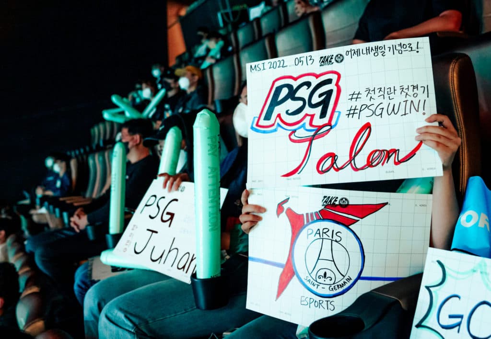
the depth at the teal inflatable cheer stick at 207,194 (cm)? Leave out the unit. 129.7
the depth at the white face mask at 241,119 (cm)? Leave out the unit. 176.9
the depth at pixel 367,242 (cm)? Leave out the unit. 119.6
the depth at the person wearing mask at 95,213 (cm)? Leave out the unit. 255.4
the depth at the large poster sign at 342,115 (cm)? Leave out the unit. 120.4
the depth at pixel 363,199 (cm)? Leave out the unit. 120.5
